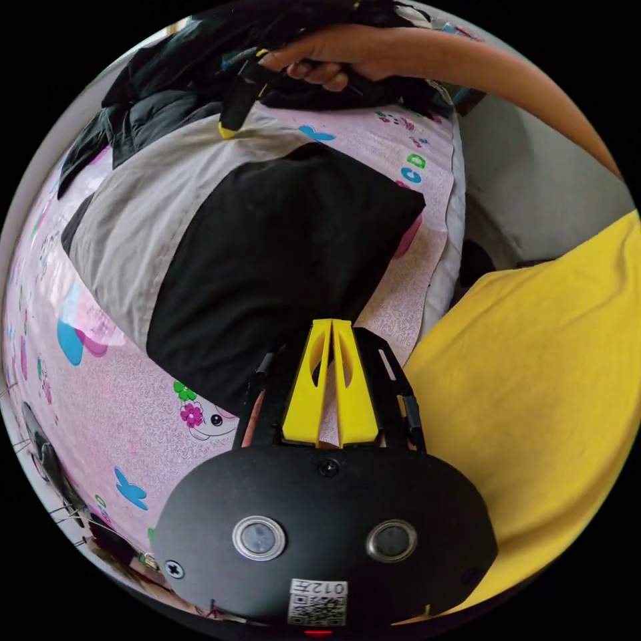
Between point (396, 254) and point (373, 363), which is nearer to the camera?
point (373, 363)

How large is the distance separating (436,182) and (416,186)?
0.075 meters

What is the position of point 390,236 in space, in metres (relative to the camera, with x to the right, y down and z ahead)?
(0.074, -0.091, 0.182)

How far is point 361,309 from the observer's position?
0.693 ft

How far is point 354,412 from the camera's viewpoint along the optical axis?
0.068m

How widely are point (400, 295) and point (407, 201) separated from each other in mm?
121

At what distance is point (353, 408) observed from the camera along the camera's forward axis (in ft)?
0.227

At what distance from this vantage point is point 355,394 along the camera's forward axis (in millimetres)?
75

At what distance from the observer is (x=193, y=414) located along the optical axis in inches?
7.29

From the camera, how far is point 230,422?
0.640 ft

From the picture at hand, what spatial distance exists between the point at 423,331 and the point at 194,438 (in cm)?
34.3

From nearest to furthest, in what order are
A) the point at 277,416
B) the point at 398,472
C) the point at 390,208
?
the point at 398,472
the point at 277,416
the point at 390,208

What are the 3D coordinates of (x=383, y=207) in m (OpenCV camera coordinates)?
(0.067, -0.121, 0.172)

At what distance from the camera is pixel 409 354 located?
0.226 m

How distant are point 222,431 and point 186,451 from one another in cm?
6.9

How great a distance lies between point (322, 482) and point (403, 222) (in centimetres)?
23.0

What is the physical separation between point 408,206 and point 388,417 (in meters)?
0.213

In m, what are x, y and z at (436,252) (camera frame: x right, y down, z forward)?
(0.184, -0.108, 0.252)

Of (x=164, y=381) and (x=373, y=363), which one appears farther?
(x=164, y=381)

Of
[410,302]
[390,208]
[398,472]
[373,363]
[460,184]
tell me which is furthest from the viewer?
[460,184]

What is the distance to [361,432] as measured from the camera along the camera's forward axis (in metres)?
0.061

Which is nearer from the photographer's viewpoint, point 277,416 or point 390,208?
point 277,416

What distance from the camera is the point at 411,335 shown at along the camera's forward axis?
0.228 metres
